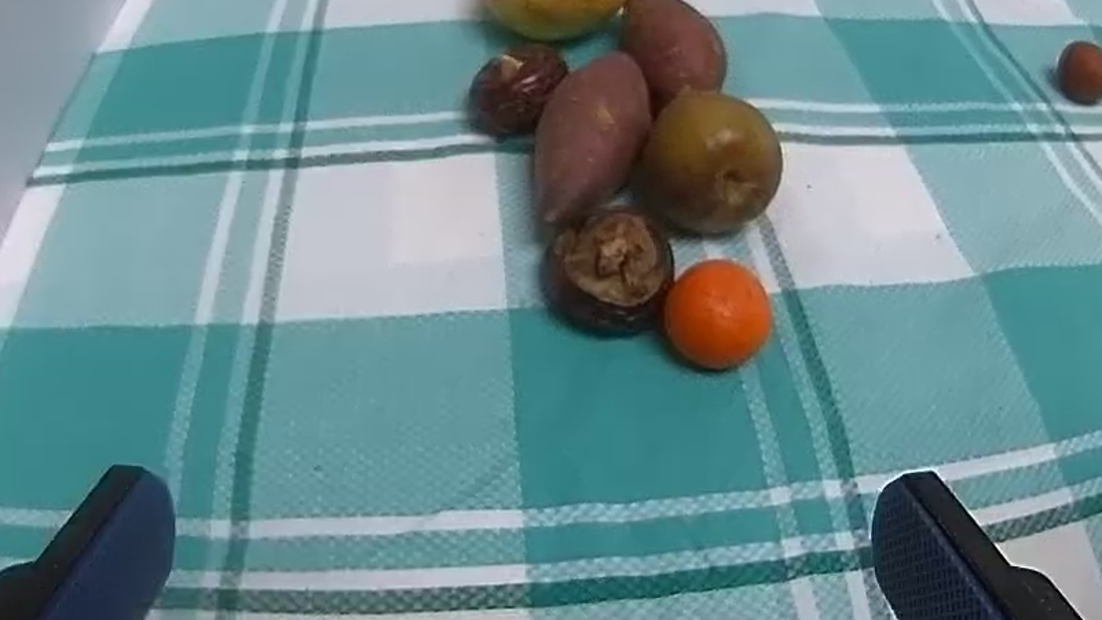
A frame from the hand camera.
1. Any idea how wide the round small orange mandarin at [716, 315] is?
approx. 3.5 cm
2. Distance between the green-checked cloth at [392, 425] and the round small orange mandarin at [716, 315] please
approx. 10.0 cm
3. i need the depth for the round small orange mandarin at [716, 315]
approx. 24.4 cm
